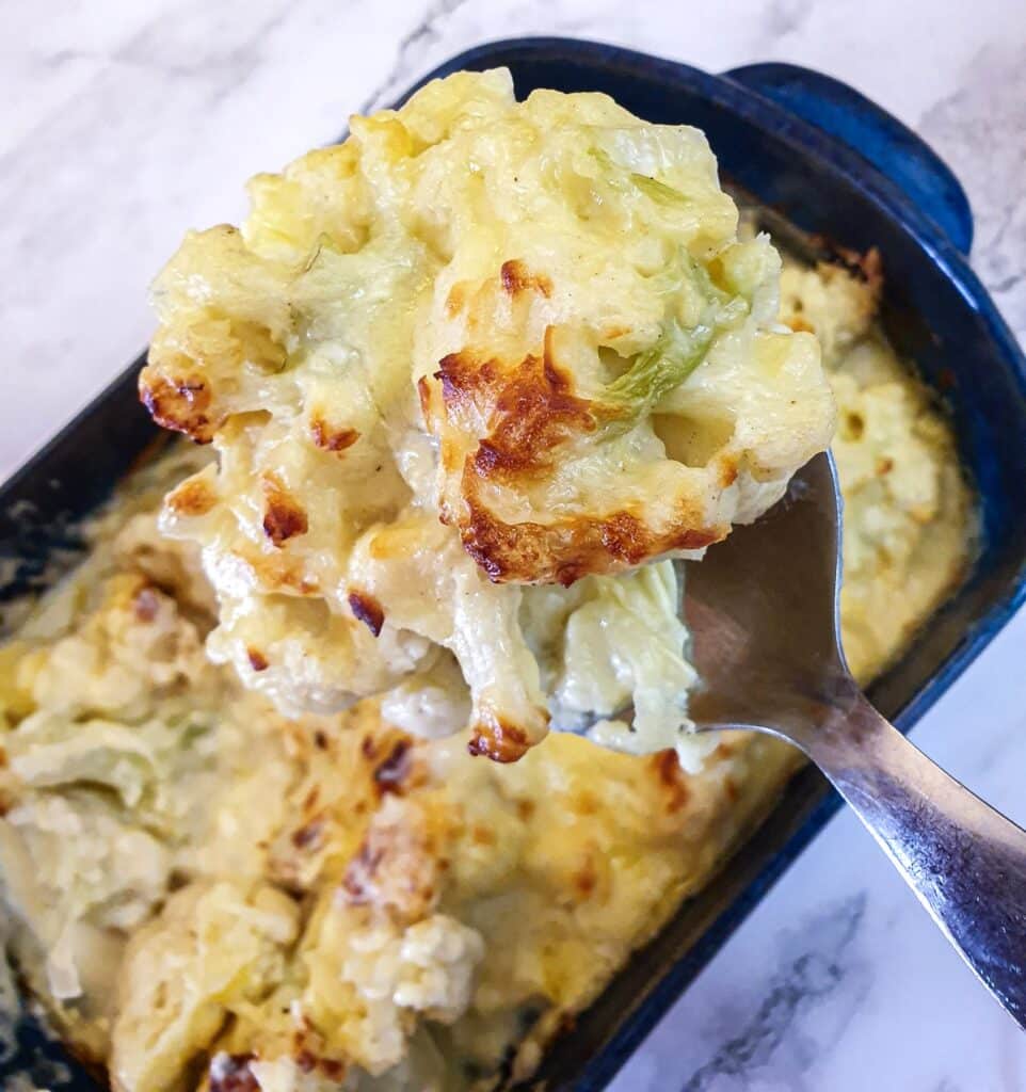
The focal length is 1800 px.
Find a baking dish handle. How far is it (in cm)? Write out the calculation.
Position in the image: (870, 142)
Endpoints: (746, 65), (971, 219)
Apparent size = √((971 − 746)² + (219 − 65)²) = 273 px
True size ≈ 8.0 cm
Distance from the camera = focal length × true size / apparent size = 1800 × 8.0 / 273 = 52.7 cm
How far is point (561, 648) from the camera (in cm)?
44.0
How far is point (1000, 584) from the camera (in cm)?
47.9
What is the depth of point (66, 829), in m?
0.53
